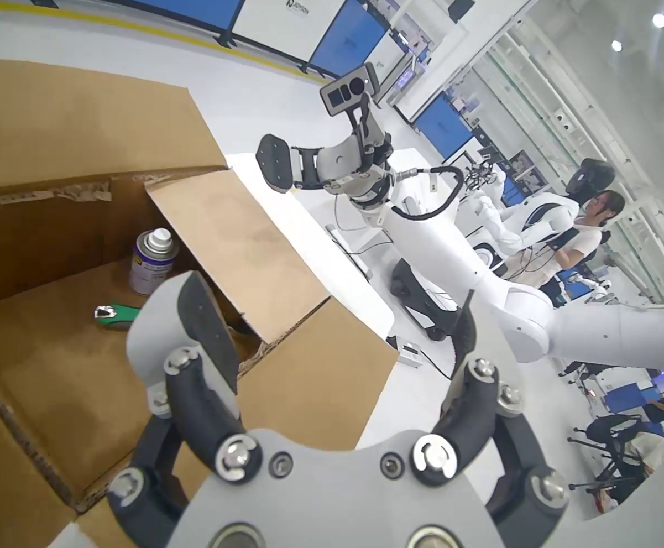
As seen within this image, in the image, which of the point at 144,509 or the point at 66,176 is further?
the point at 66,176

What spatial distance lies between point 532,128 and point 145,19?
260.62 inches

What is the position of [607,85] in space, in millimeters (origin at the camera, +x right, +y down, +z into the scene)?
(5222, -3601, 4351)

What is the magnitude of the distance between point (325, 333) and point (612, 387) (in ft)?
20.783

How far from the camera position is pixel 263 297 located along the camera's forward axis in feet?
1.006

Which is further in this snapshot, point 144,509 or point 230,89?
point 230,89

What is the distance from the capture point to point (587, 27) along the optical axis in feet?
13.498

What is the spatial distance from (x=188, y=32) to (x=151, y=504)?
3270 mm

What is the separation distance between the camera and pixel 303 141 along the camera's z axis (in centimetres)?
254.8

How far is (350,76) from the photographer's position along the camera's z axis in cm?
30.1

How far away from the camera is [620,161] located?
4.695 meters

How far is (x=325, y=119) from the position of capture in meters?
3.246

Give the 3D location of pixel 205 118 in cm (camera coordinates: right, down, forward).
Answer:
(-85.5, -105.0, 177.1)

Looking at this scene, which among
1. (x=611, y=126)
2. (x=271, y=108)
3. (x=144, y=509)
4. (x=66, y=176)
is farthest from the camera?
(x=611, y=126)

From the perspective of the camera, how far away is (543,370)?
347.7cm

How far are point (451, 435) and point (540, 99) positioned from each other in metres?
7.334

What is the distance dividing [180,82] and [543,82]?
649.8 centimetres

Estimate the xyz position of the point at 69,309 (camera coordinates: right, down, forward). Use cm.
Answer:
(-31.3, 4.2, 30.1)

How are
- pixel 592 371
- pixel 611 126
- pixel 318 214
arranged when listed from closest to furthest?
pixel 318 214, pixel 592 371, pixel 611 126

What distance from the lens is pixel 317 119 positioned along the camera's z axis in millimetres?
3048

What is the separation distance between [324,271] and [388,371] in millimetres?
371

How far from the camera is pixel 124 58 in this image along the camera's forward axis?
5.083ft

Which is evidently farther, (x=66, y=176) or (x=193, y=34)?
(x=193, y=34)
